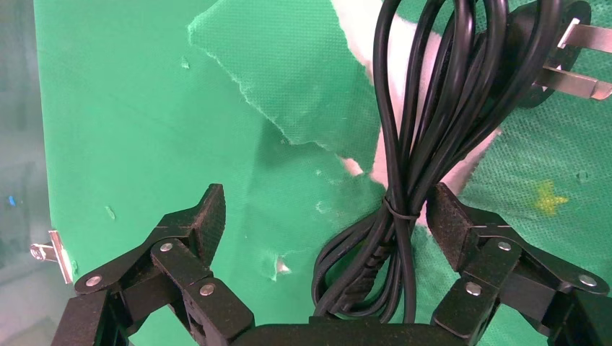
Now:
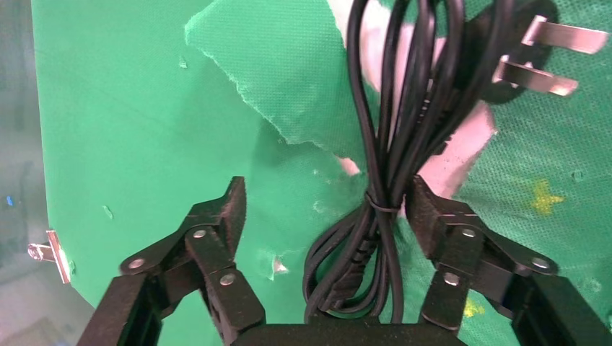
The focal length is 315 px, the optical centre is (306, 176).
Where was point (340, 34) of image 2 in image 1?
[344, 34]
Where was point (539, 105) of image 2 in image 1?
[544, 105]
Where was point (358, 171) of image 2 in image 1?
[361, 171]
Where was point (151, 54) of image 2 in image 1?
[154, 54]
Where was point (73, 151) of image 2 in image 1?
[76, 152]
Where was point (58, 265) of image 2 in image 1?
[60, 265]
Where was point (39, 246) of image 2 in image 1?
[41, 246]
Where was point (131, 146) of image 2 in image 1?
[134, 147]
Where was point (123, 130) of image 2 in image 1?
[125, 131]
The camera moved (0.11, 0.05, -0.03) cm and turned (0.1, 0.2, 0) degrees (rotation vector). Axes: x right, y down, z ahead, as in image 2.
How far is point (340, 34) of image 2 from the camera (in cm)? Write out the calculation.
Match in image 1: (344, 34)
Lens distortion: small
With the camera's turn undone = (344, 34) rotated by (-0.1, -0.2, 0) degrees = (343, 35)
Shift in x = 343 - 340 = 3 px, too small to triangulate
Estimated depth ~ 15.2 cm
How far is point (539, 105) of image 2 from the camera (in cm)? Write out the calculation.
Match in image 1: (544, 105)
Lens distortion: small
With the camera's turn undone = (544, 105) rotated by (-0.1, -0.2, 0) degrees = (542, 106)
Shift in x = 542 - 539 = 3 px, too small to triangulate
Estimated depth ~ 13.3 cm
